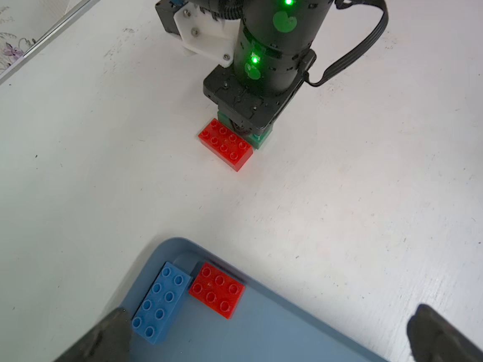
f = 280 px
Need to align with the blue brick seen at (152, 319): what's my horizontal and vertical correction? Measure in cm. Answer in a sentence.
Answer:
Move 11.7 centimeters left and 16.8 centimeters down.
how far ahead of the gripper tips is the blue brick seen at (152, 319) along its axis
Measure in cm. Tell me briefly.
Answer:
Approx. 11.8 centimeters.
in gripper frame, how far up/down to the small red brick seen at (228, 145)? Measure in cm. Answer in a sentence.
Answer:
The gripper's vertical error to the small red brick seen at (228, 145), expressed in its own frame, is 5.4 centimeters down.
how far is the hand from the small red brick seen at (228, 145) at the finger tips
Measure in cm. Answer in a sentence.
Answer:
The fingertips are 26.7 centimeters from the small red brick seen at (228, 145).
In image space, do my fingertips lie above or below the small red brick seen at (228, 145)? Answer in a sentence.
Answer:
In the picture, the fingertips are below the small red brick seen at (228, 145).
